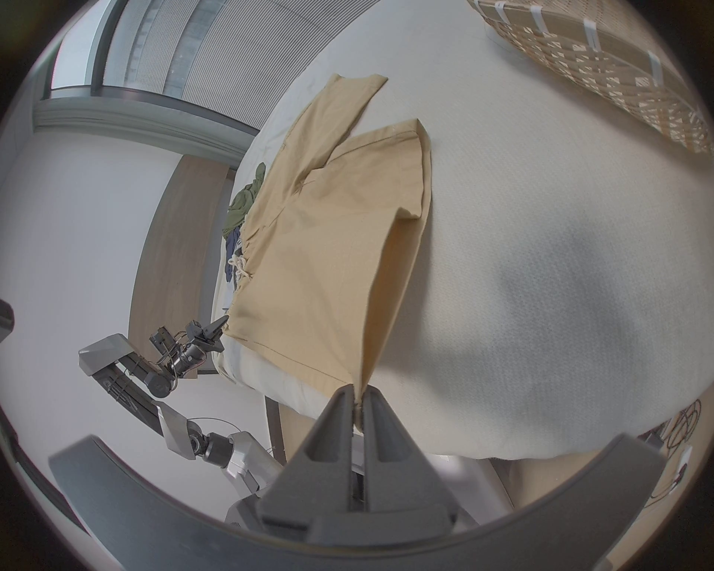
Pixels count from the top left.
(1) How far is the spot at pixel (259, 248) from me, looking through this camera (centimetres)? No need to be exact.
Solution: Approximately 36 cm.
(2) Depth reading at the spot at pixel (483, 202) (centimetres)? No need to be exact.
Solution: Approximately 11 cm.
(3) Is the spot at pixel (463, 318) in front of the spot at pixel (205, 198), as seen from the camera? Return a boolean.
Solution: True
